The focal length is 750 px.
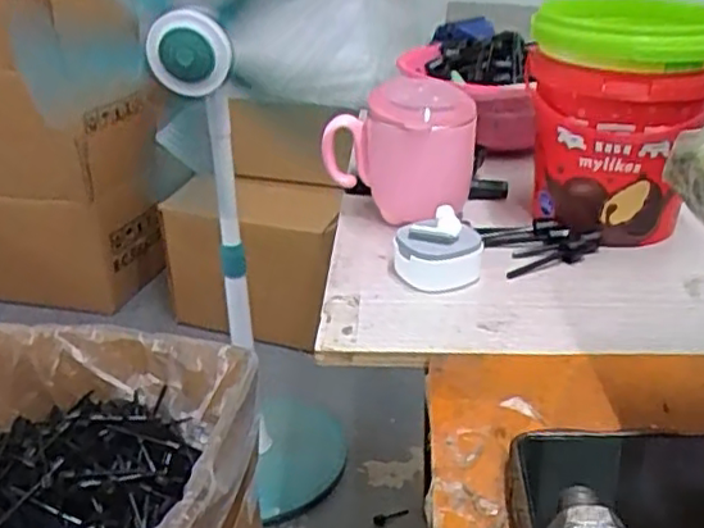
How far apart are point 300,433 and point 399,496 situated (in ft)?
0.666

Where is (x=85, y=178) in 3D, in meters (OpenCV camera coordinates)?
(-0.615, -0.197, 1.770)

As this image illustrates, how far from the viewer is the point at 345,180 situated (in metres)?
0.586

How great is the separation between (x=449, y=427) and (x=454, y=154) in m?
0.243

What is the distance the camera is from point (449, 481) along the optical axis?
330 mm

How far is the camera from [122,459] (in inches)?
34.58

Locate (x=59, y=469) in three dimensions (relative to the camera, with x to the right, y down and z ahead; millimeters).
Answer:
(-318, 224, 836)

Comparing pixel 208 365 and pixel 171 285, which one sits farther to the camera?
pixel 171 285

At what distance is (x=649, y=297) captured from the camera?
0.473 m

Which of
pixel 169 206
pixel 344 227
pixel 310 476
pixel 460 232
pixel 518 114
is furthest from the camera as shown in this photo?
pixel 169 206

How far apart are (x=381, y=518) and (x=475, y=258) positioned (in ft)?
2.876

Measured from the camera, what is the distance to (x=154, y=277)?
1860 millimetres

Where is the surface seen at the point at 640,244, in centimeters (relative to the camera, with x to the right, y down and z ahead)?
(20.8, -1.4, 53.3)

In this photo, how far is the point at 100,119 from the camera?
70.33 inches

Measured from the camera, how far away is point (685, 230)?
1.828ft

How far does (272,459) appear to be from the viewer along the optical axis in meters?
1.297

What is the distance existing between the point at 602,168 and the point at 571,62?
0.075 meters

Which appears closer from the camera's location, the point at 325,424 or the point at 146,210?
the point at 325,424

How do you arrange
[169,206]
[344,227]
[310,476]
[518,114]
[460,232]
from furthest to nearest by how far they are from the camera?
[169,206], [310,476], [518,114], [344,227], [460,232]

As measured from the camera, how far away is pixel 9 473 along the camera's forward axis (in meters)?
0.849

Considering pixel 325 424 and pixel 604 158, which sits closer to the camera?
pixel 604 158

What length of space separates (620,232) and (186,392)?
592 millimetres

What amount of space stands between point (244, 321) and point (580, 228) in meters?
0.776
